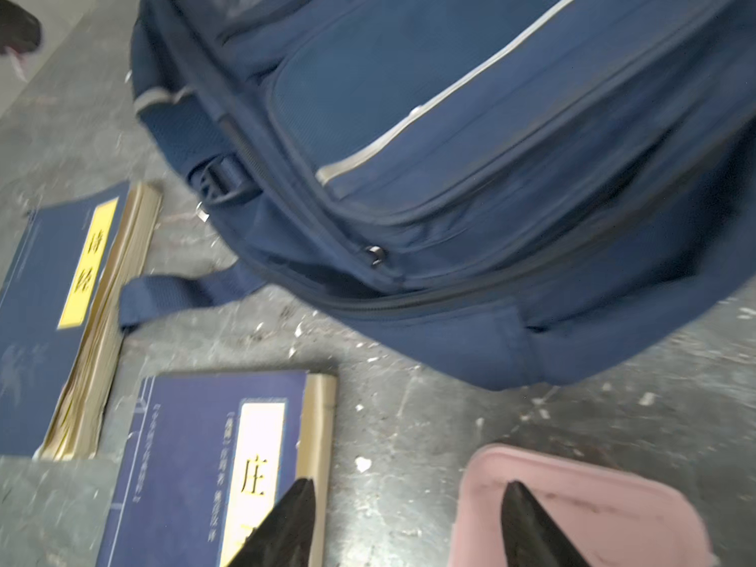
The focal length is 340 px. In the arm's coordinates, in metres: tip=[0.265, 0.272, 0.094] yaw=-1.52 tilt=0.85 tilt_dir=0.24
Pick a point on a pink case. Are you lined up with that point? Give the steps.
Pink case: at (626, 519)
Going straight down, the gripper lands at: (442, 469)
Gap right in the image ~ 0.081 m
Gap up in the image ~ -0.018 m
Image right, in the arm's axes = (cos(yaw), sin(yaw)) = (cos(-1.52), sin(-1.52)) = (0.051, -0.999)
Image up, in the arm's axes = (-sin(yaw), cos(yaw)) = (0.999, 0.051)
Move = gap right * image right + gap up * image up = 0.081 * (0.051, -0.999) + (-0.018) * (0.999, 0.051) = (-0.014, -0.082) m
Goal = tip + move = (0.265, 0.272) + (-0.014, -0.082) = (0.251, 0.190) m
Length of the move = sqrt((-0.014)**2 + (-0.082)**2) = 0.083 m
Lined up (within 0.02 m)? 0.083 >= 0.02, so no
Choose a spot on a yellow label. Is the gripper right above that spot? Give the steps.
Yellow label: at (85, 275)
Going straight down, the gripper lands at: (442, 469)
Gap right in the image ~ -0.253 m
Gap up in the image ~ 0.121 m
Image right, in the arm's axes = (cos(yaw), sin(yaw)) = (cos(-1.52), sin(-1.52)) = (0.051, -0.999)
Image up, in the arm's axes = (-sin(yaw), cos(yaw)) = (0.999, 0.051)
Move = gap right * image right + gap up * image up = -0.253 * (0.051, -0.999) + 0.121 * (0.999, 0.051) = (0.108, 0.259) m
Goal = tip + move = (0.265, 0.272) + (0.108, 0.259) = (0.373, 0.531) m
Length of the move = sqrt(0.108**2 + 0.259**2) = 0.281 m
Lined up (within 0.02 m)? 0.281 >= 0.02, so no
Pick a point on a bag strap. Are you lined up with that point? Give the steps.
Bag strap: at (156, 296)
Going straight down, the gripper lands at: (442, 469)
Gap right in the image ~ -0.164 m
Gap up in the image ~ 0.090 m
Image right, in the arm's axes = (cos(yaw), sin(yaw)) = (cos(-1.52), sin(-1.52)) = (0.051, -0.999)
Image up, in the arm's axes = (-sin(yaw), cos(yaw)) = (0.999, 0.051)
Move = gap right * image right + gap up * image up = -0.164 * (0.051, -0.999) + 0.090 * (0.999, 0.051) = (0.082, 0.168) m
Goal = tip + move = (0.265, 0.272) + (0.082, 0.168) = (0.347, 0.440) m
Length of the move = sqrt(0.082**2 + 0.168**2) = 0.187 m
Lined up (within 0.02 m)? 0.187 >= 0.02, so no
